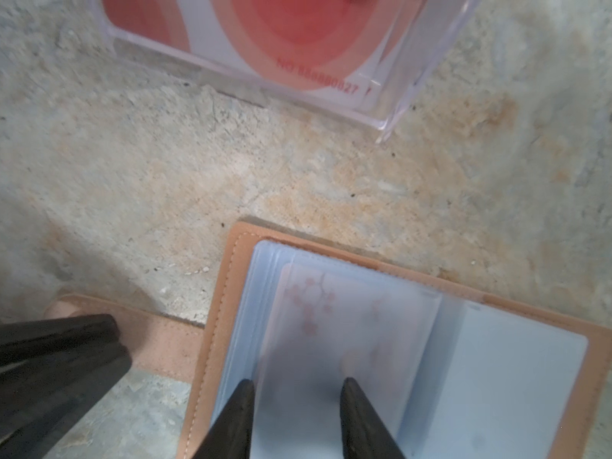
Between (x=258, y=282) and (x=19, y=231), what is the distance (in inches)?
3.67

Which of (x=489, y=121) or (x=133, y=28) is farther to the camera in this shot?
(x=489, y=121)

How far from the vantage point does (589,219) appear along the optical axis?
0.112 metres

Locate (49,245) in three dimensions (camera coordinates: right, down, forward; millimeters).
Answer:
(-99, 6, 95)

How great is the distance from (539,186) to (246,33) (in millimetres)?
123

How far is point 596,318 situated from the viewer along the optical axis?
11.4 cm

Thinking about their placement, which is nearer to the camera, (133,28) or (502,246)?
(133,28)

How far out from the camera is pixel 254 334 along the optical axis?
95 mm

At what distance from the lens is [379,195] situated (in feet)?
0.344

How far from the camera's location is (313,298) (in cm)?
9.2

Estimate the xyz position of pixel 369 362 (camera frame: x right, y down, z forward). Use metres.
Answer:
(0.023, 0.045, 0.093)

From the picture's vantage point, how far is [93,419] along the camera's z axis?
0.096 m

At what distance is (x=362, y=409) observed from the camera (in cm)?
7.5

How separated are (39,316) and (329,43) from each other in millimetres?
139

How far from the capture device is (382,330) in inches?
3.67

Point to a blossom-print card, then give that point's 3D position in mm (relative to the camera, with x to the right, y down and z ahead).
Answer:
[336,318], at (11, 30, 92)

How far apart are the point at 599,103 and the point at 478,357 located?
4.16 inches
